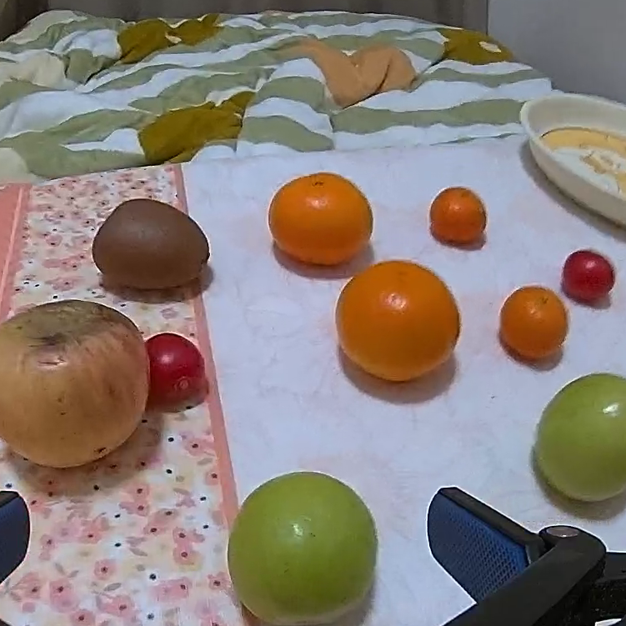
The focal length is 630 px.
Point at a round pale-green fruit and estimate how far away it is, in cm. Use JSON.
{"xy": [302, 547], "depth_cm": 18.5}
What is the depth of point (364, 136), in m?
0.857
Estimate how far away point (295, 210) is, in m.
0.325
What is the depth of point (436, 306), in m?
0.265
